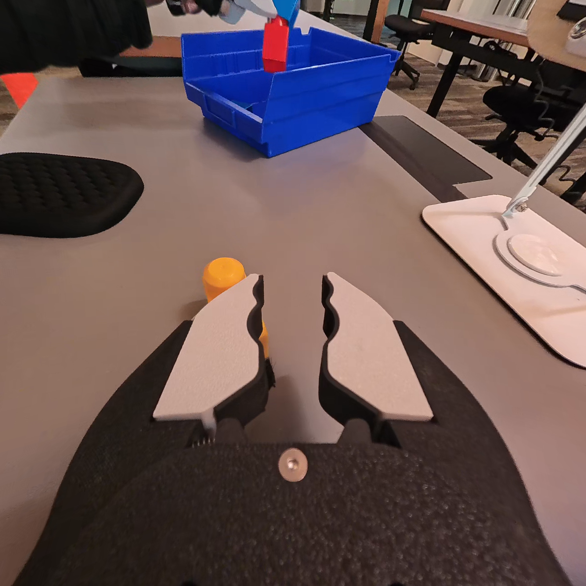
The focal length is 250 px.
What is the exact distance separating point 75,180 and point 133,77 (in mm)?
502

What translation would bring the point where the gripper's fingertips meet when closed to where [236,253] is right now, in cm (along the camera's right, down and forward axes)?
(-5.8, -3.1, 10.6)

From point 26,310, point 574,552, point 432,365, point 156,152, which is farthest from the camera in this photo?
point 156,152

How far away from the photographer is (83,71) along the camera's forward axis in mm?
537

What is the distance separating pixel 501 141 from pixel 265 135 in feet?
7.34

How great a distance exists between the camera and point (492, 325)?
0.22 metres

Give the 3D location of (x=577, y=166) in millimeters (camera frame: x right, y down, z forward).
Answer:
(2509, -1118, 2168)

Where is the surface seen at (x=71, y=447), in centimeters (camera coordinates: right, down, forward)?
(-13.2, 9.2, 14.6)

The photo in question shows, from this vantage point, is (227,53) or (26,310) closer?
(26,310)

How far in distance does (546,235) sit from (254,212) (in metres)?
0.36

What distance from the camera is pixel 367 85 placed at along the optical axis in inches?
15.76

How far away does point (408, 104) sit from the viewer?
57.0 centimetres

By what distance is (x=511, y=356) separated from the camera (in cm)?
20.6

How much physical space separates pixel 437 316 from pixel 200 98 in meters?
0.46

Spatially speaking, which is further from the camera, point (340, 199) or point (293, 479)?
point (340, 199)

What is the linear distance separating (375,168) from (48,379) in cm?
44.1

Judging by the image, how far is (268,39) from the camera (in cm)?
31.6

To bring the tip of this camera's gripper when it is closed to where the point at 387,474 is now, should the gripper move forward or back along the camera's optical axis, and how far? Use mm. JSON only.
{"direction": "back", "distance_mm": 96}

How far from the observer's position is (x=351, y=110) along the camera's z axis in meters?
0.42

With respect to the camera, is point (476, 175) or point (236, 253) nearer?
point (236, 253)

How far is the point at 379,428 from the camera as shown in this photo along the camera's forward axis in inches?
2.49

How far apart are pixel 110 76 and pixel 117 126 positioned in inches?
12.38

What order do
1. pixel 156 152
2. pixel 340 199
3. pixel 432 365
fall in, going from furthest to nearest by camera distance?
pixel 156 152 → pixel 340 199 → pixel 432 365

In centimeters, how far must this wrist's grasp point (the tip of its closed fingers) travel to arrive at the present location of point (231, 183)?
23.9

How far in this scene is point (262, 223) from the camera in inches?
11.08

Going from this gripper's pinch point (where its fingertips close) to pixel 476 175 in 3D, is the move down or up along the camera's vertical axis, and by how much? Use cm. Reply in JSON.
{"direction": "up", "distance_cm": 17.6}

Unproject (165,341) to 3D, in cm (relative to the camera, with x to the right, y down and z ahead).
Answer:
(-4.3, 1.7, 8.4)
